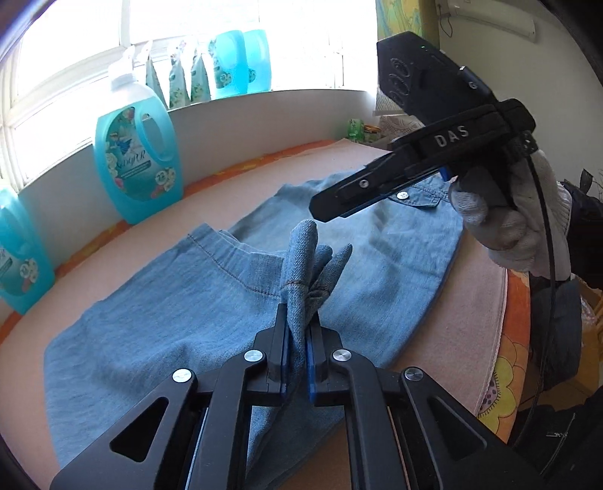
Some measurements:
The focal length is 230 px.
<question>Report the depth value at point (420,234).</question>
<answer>252 millimeters</answer>
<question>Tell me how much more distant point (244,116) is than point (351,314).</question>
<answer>309 millimeters</answer>
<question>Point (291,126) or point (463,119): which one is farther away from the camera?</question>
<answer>point (291,126)</answer>
